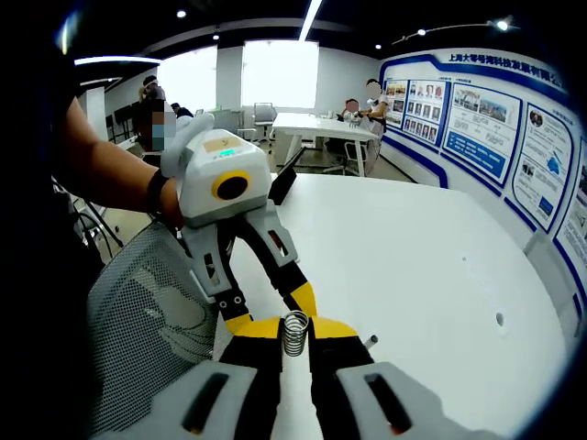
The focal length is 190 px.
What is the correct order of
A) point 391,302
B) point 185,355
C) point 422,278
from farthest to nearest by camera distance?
point 422,278 > point 391,302 > point 185,355

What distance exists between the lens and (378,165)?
346.6cm

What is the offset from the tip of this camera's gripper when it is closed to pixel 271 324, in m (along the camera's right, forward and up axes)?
(-0.017, -0.035, 0.011)

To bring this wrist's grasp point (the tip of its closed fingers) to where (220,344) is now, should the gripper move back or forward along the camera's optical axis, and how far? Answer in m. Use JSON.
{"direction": "forward", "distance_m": 0.100}

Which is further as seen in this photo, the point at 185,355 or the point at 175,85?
the point at 175,85

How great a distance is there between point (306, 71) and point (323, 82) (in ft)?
1.575

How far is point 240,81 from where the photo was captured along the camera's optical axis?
11.127ft

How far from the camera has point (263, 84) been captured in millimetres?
3506

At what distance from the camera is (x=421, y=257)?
0.392 m

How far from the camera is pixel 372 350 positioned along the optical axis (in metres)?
0.228

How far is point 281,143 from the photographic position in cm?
264.5

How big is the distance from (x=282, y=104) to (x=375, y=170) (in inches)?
102.04

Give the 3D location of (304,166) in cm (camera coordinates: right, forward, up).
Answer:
(10.9, 291.8, 94.1)

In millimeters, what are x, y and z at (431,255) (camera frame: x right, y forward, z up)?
(337, 396, -72)

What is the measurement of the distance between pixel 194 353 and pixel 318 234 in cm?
35.0

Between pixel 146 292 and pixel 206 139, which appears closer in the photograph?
pixel 206 139

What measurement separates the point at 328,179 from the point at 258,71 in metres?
4.349

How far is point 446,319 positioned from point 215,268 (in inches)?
15.49

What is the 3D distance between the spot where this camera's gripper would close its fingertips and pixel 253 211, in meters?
0.100

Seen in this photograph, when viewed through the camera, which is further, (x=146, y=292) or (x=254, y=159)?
(x=146, y=292)

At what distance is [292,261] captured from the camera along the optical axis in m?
0.165

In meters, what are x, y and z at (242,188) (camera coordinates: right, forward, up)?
(-0.039, 0.132, 0.027)

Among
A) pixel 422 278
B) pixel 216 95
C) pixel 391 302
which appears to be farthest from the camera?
pixel 216 95

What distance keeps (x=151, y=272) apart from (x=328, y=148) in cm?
267.6

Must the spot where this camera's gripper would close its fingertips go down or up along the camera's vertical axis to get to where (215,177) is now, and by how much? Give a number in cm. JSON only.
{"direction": "up", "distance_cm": 9.2}

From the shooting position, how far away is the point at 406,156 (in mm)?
2991

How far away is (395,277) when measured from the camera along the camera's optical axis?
344 mm
